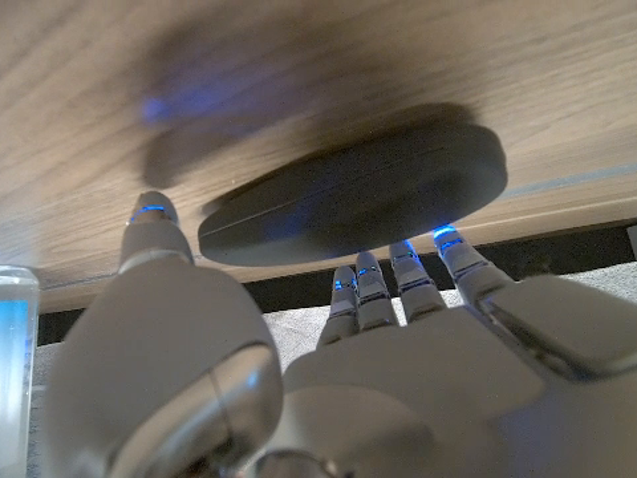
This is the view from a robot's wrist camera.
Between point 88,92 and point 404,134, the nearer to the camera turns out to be point 88,92.
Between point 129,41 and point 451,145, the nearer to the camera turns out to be point 129,41.
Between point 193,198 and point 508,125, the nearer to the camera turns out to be point 508,125.
